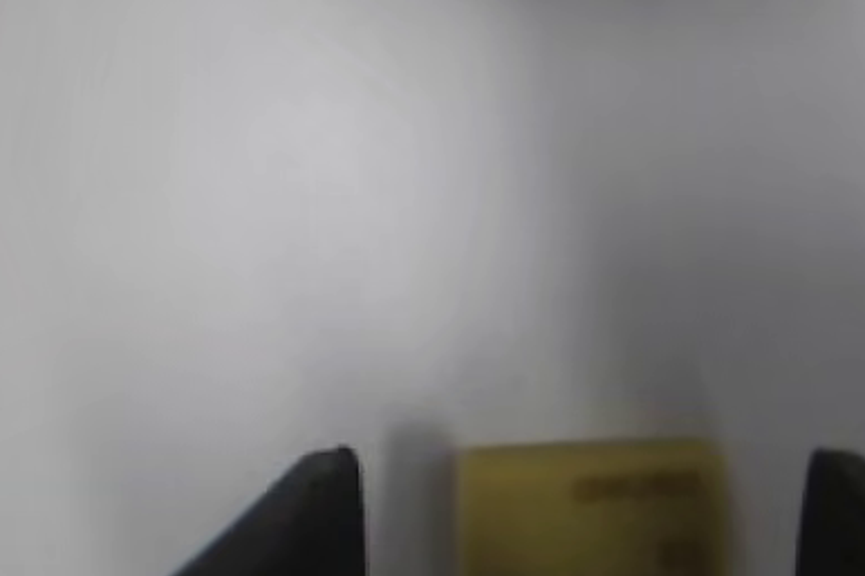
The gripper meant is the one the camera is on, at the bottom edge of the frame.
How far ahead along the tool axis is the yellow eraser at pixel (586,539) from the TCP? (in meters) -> Something like 0.016 m.
